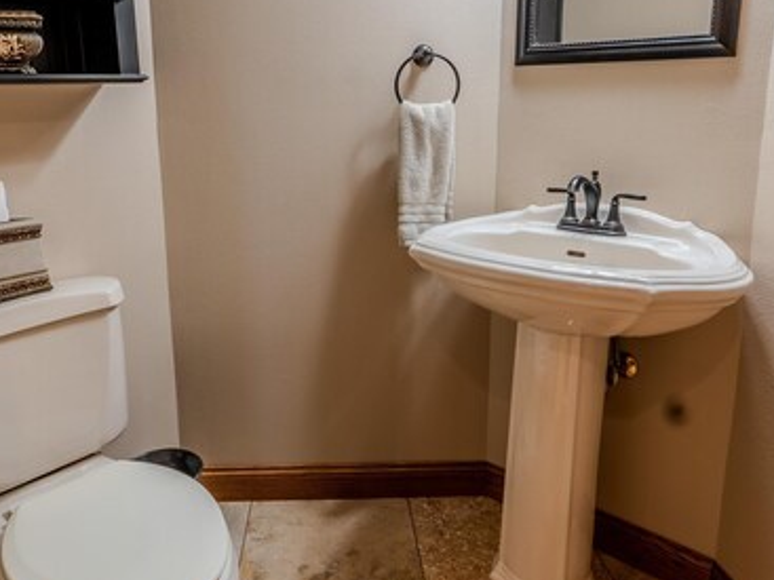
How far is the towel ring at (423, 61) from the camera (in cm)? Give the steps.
Edge pixels: (392, 78), (462, 78)
Real size ≈ 18.1 cm
Size in the image = 462 - 392 = 70 px
Focal length ≈ 610 px
Distance from the camera = focal length × real size / size in the image = 610 × 18.1 / 70 = 157.7 cm
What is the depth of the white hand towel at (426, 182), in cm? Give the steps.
Edge pixels: (412, 101), (409, 245)
Real size ≈ 36.3 cm
Size in the image = √((412 - 409)² + (245 - 101)²) = 144 px
Distance from the camera = focal length × real size / size in the image = 610 × 36.3 / 144 = 153.8 cm
